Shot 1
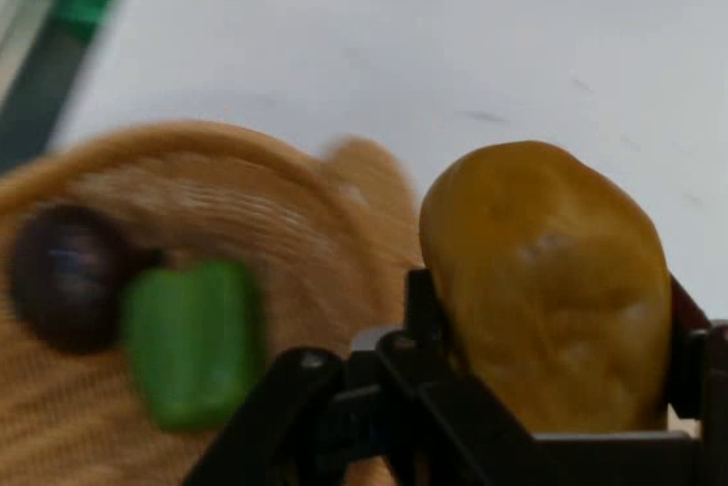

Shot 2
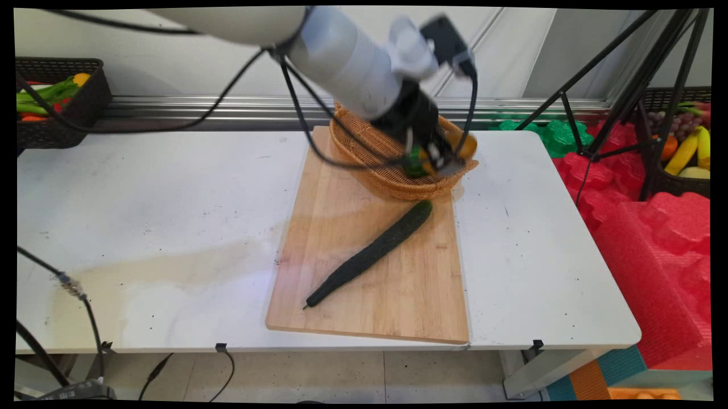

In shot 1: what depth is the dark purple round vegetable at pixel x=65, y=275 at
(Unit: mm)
405mm

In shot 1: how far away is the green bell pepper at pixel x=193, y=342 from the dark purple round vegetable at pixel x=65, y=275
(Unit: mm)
79mm

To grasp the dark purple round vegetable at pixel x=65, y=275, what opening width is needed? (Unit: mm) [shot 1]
64mm

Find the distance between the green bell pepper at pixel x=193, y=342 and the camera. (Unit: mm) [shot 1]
385mm

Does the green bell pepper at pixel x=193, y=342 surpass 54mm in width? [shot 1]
yes

